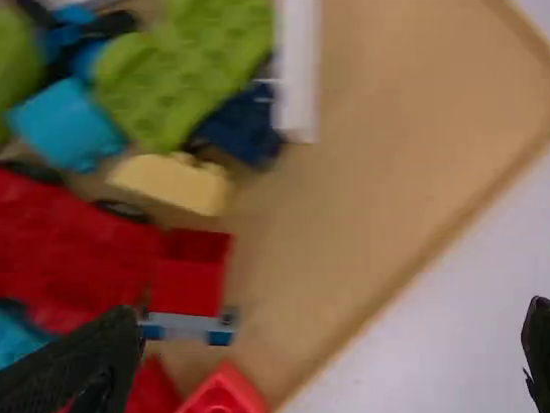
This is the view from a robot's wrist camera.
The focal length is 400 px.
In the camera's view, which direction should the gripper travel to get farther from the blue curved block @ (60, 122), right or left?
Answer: right
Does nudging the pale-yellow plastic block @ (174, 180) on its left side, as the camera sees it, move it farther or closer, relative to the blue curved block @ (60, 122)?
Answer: farther
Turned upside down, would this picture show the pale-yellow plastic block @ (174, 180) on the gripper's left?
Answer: no
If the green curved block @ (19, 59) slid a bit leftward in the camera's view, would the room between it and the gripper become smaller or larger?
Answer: larger
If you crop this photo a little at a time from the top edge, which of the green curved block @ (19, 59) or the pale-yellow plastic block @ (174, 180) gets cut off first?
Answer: the green curved block
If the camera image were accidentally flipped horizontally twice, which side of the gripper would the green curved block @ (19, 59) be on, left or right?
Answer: left
